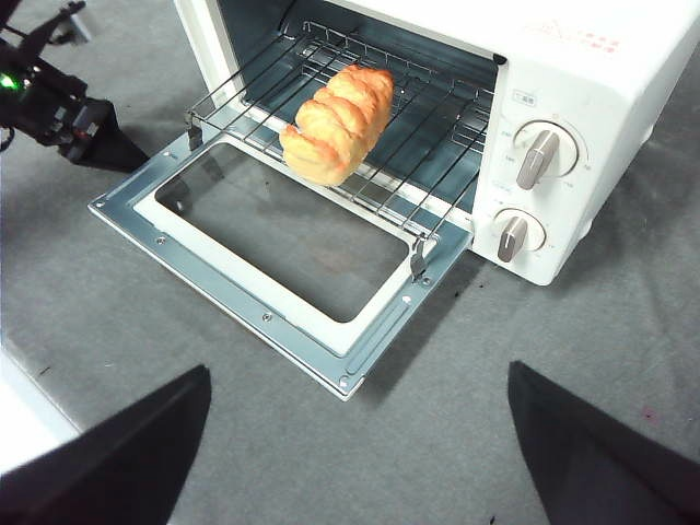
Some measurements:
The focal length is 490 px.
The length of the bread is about 0.105 metres.
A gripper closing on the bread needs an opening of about 0.057 metres.
